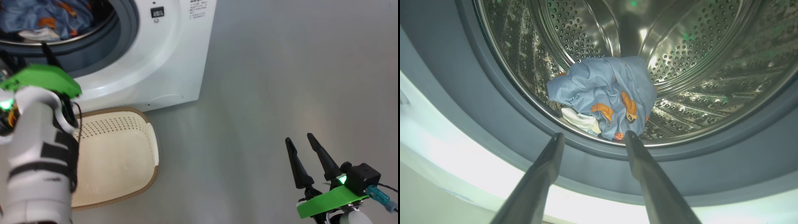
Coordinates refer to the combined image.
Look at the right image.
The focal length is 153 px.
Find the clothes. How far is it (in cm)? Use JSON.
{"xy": [602, 93], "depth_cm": 20.1}
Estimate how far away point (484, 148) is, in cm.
12.5
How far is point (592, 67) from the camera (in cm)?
19.1
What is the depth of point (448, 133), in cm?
11.3
